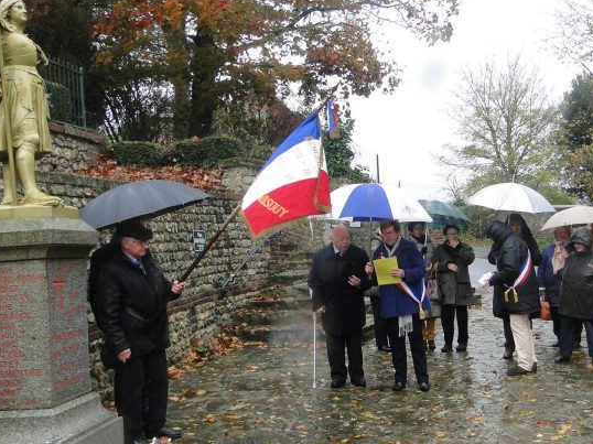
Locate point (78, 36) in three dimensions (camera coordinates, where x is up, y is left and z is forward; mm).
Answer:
(5209, 6093, 18918)

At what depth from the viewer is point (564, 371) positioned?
26.5 ft

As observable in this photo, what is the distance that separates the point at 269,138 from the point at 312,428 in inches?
926

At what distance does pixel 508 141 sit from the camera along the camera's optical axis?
3334 cm

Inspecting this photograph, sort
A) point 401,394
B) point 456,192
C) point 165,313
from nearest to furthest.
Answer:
point 165,313 < point 401,394 < point 456,192

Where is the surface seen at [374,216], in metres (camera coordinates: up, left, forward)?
(0.07, -0.96, 8.11)

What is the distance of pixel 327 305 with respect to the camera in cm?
780

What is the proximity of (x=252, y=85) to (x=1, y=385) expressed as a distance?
13931 millimetres

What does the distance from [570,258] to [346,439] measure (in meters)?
4.22

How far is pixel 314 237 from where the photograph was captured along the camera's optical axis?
16.8 metres

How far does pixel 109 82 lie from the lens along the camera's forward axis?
20065 mm

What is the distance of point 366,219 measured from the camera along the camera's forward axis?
29.2 ft

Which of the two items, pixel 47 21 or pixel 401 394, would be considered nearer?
pixel 401 394

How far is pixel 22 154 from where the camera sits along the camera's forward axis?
520cm

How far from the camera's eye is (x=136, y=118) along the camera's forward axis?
22671mm

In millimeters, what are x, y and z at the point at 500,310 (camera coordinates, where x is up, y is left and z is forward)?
(-1145, -2654, 8442)

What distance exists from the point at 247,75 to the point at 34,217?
13.0 m

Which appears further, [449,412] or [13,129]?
[449,412]

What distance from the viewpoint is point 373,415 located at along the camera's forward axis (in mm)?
6574

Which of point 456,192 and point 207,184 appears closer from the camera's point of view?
point 207,184

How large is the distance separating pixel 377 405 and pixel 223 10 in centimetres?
1093

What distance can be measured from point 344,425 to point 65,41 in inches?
635

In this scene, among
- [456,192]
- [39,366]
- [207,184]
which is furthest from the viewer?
[456,192]
